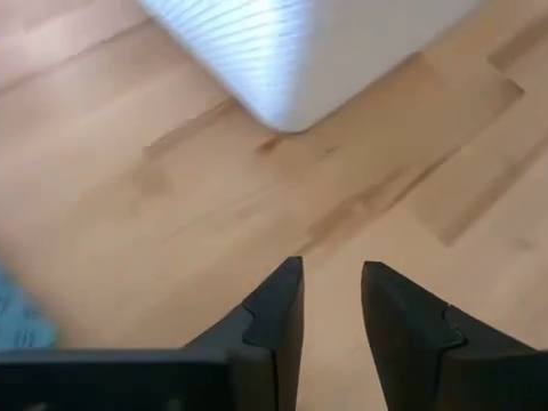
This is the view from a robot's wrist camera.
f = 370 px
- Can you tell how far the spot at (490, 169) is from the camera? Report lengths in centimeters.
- 25.7 centimeters
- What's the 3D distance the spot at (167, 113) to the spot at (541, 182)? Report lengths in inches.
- 10.7 inches
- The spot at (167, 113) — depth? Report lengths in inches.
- 10.2 inches
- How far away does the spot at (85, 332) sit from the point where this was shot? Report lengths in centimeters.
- 20.1 centimeters
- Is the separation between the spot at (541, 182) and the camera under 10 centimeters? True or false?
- false
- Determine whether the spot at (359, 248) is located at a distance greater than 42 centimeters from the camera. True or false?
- false
